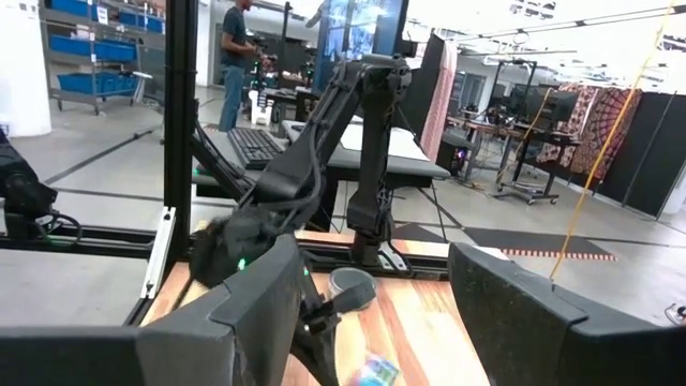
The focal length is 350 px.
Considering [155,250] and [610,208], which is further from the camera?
[610,208]

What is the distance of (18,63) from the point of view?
3.42 metres

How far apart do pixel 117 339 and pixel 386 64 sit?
0.54 meters

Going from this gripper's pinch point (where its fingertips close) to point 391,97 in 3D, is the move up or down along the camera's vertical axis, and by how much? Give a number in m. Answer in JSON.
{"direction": "up", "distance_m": 0.168}

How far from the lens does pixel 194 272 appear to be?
366mm

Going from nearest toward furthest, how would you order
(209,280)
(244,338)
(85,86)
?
1. (244,338)
2. (209,280)
3. (85,86)

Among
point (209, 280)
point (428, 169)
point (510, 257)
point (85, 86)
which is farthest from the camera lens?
point (85, 86)

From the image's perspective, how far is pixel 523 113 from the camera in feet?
15.39

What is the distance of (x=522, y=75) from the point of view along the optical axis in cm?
509.4

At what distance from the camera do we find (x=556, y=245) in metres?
3.42

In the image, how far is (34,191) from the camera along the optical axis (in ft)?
1.84

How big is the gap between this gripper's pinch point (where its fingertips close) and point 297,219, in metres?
0.29

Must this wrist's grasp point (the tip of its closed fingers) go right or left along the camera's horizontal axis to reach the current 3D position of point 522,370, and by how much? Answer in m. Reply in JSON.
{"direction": "right", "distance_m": 0.025}

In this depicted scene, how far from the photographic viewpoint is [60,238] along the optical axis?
597mm

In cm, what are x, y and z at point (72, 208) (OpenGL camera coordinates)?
(-198.3, -10.0, -246.6)

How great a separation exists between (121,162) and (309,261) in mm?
3606

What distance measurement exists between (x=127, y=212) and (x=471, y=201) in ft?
11.86

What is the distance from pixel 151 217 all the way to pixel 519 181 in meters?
4.85

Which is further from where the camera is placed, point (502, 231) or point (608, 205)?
point (608, 205)

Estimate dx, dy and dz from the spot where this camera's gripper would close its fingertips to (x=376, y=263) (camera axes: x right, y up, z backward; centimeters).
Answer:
(4.9, -12.4, -61.1)

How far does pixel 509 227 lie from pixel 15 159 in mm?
3847

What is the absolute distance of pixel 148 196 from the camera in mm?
2860

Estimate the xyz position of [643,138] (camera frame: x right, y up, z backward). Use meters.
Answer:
(4.302, 0.811, -4.988)

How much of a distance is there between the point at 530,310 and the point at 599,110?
633.6 cm

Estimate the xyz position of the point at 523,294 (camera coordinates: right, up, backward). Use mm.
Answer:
(35, -20, -69)

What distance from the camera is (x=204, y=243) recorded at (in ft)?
1.18
